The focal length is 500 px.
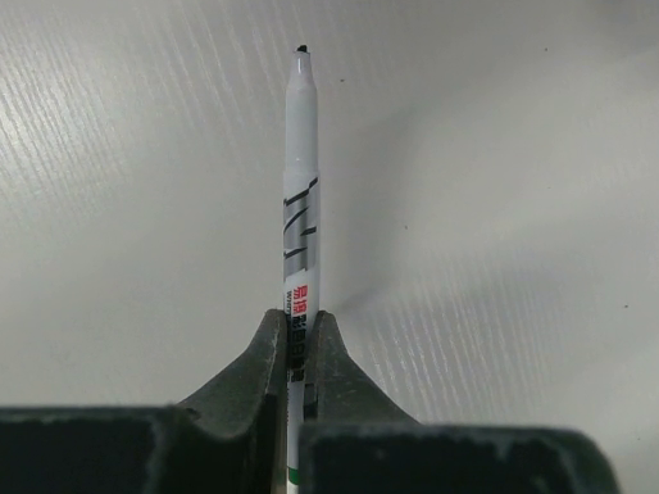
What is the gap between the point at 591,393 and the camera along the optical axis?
0.213m

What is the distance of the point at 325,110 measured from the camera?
0.615 ft

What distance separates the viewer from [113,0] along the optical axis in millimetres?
176

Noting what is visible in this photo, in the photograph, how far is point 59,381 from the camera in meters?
0.190

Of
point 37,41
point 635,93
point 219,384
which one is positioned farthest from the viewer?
point 635,93

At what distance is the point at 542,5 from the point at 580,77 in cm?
3.1

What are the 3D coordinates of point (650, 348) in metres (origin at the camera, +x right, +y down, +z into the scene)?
(0.138, 0.043, 0.213)

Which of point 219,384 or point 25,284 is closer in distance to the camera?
point 219,384

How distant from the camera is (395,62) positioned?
0.615ft

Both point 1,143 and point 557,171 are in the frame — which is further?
point 557,171

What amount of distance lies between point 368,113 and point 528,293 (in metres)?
0.097

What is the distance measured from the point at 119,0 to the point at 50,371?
5.45 inches

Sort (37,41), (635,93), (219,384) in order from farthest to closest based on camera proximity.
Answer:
(635,93)
(37,41)
(219,384)

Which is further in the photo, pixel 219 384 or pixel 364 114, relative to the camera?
pixel 364 114

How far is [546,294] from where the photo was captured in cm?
20.5

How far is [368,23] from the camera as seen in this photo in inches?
7.28

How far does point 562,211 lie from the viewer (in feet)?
0.659

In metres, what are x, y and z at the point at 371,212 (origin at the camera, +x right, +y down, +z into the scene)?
(0.016, -0.013, 0.194)

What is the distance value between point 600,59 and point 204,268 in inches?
6.78

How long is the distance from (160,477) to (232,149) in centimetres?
16.1

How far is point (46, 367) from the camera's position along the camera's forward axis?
189mm

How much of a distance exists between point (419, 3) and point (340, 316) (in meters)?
0.120

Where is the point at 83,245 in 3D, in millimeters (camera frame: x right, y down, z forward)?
(-91, 0, 185)
